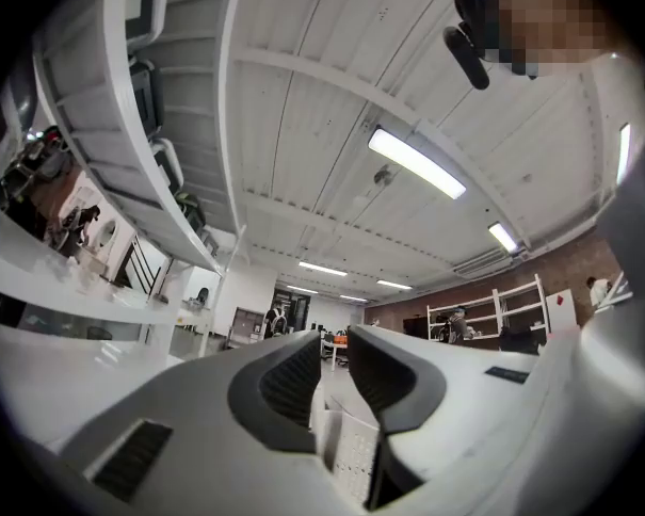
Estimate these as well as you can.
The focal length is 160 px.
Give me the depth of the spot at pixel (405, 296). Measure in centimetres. 421.6 cm, roughly.
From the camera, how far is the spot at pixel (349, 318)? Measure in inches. It's 174.8 in away.
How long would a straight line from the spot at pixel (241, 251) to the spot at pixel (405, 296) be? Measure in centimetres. Close to 445.8 cm.
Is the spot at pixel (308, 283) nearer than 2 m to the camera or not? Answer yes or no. no
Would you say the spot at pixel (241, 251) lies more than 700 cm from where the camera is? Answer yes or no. no
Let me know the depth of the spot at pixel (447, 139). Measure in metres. It's roughly 1.044 m from the lens.
